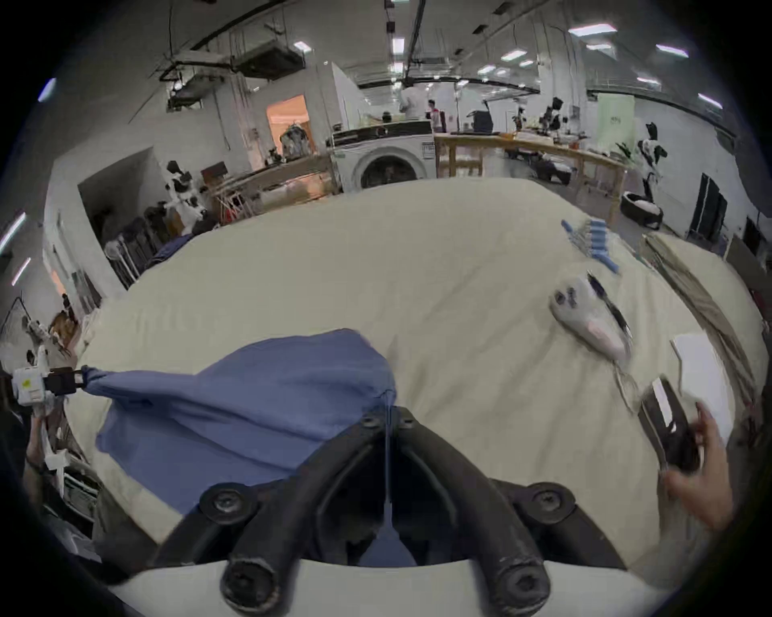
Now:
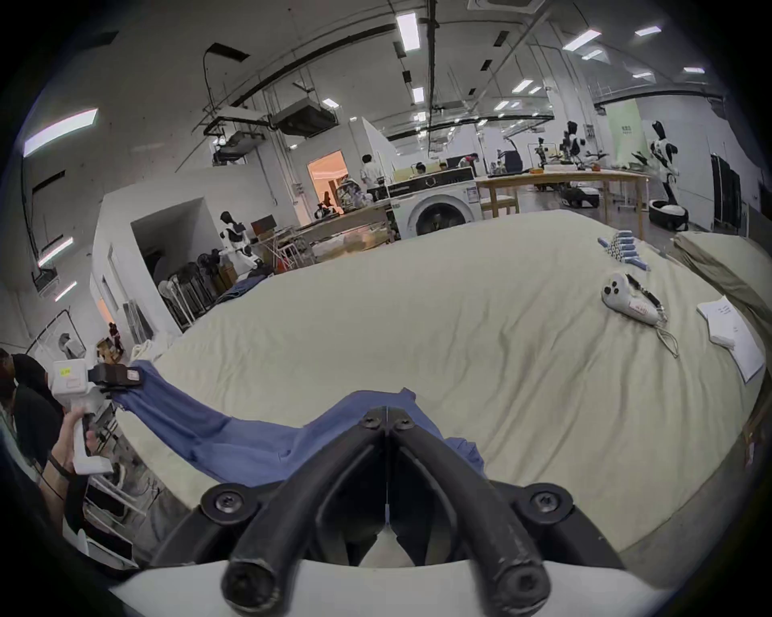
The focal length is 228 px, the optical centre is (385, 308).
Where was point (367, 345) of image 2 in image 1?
[258, 333]
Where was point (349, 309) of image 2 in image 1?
[254, 282]
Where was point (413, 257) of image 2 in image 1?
[341, 218]
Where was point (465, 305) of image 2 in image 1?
[374, 288]
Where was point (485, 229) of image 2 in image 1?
[431, 191]
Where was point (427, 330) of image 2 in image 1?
[322, 320]
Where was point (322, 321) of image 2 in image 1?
[227, 296]
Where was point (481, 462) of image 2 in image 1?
hidden
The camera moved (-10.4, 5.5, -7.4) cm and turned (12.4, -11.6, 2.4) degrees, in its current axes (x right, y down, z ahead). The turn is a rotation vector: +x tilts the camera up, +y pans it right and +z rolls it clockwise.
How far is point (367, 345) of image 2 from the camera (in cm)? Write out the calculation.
Match in image 1: (258, 333)
Lens distortion: too large to triangulate
Depth by eye ≈ 43.7 cm
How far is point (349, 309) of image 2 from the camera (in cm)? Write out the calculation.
Match in image 1: (254, 282)
Lens distortion: too large to triangulate
Depth by eye ≈ 58.9 cm
